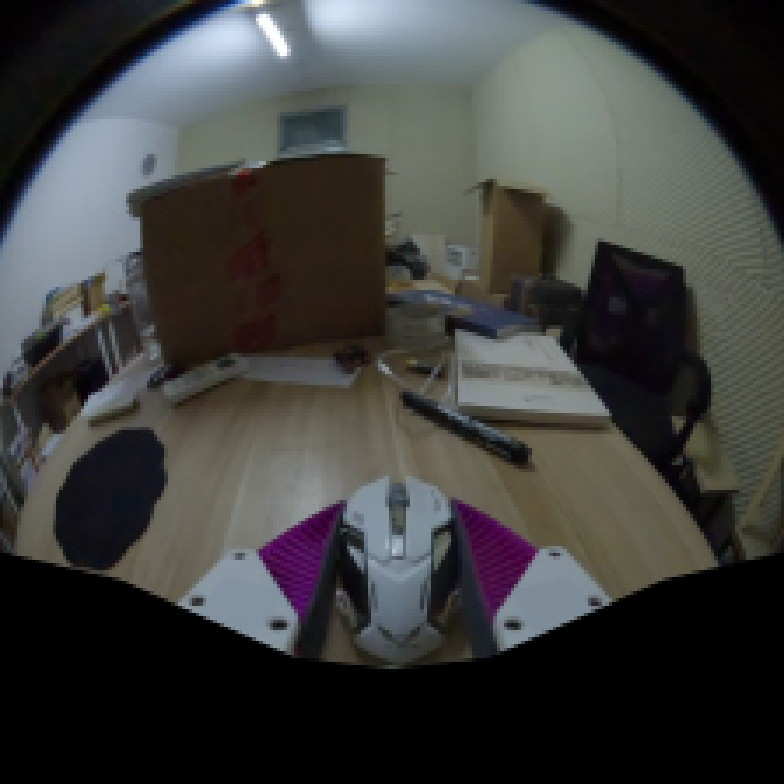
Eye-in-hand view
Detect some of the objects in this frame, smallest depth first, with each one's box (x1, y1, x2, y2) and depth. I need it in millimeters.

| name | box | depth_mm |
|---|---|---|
| black marker pen | [402, 392, 532, 466] | 269 |
| white book | [455, 329, 612, 427] | 345 |
| white remote control | [164, 354, 248, 406] | 390 |
| white paper sheet | [245, 357, 357, 388] | 400 |
| large cardboard box | [140, 154, 385, 368] | 408 |
| blue book | [388, 290, 542, 340] | 491 |
| tall cardboard box | [469, 178, 546, 294] | 1647 |

